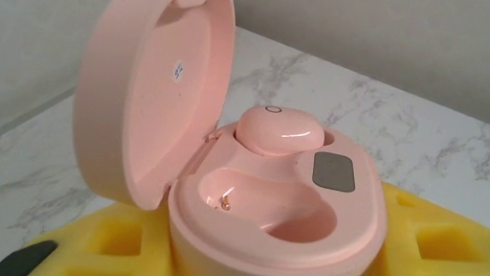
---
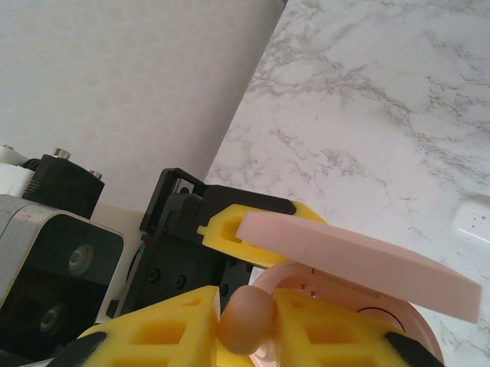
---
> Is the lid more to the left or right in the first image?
Left.
